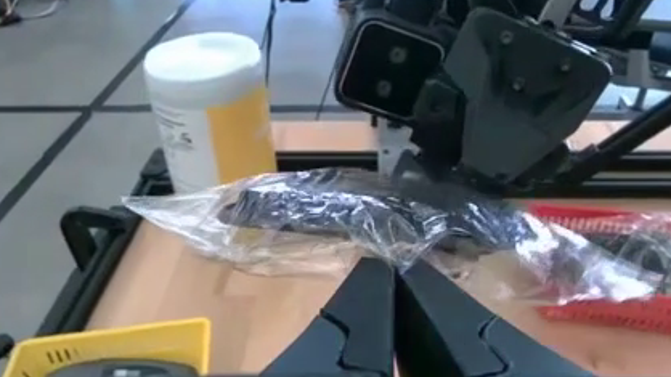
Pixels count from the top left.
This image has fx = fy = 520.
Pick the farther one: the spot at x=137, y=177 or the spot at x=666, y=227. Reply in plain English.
The farther one is the spot at x=137, y=177.
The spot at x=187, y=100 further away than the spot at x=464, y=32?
Yes
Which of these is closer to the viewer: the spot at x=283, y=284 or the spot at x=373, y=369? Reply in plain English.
The spot at x=373, y=369 is closer.
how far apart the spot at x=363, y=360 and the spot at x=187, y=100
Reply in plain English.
About 41.2 centimeters apart.
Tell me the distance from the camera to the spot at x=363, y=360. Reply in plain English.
It's 6.3 centimeters away.
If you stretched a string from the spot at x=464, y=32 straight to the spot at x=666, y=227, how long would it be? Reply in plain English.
Best guess: 38.8 centimeters.
